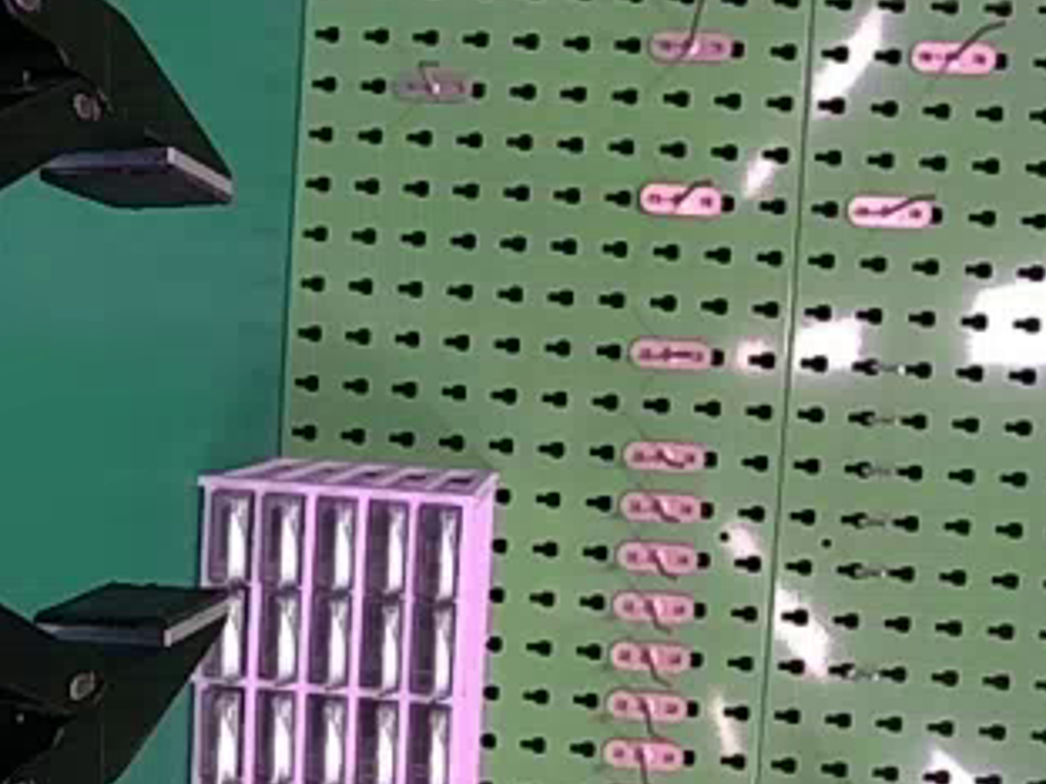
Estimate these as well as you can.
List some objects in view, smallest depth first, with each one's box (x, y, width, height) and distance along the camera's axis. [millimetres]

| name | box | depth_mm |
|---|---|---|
| pink pegboard hook | [912, 40, 87, 37] | 681 |
| pink pegboard hook | [848, 194, 91, 37] | 689 |
| pink pegboard hook | [640, 181, 88, 37] | 693 |
| pink pegboard hook | [650, 30, 84, 34] | 698 |
| pink pegboard hook | [630, 338, 84, 34] | 705 |
| pink pegboard hook | [624, 442, 83, 30] | 706 |
| pink pegboard hook | [392, 60, 84, 44] | 706 |
| pink pegboard hook | [617, 543, 84, 37] | 707 |
| pink pegboard hook | [610, 640, 81, 37] | 711 |
| pink pegboard hook | [614, 590, 80, 37] | 712 |
| pink pegboard hook | [620, 493, 84, 30] | 712 |
| pink pegboard hook | [603, 737, 84, 37] | 713 |
| pink pegboard hook | [607, 690, 80, 34] | 714 |

